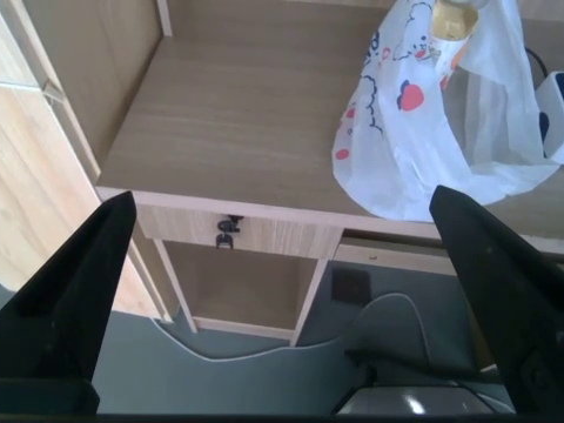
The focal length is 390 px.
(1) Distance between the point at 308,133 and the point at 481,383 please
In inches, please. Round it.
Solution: 36
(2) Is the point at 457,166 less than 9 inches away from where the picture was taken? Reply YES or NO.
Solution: NO
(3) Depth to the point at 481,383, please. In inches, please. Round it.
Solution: 43
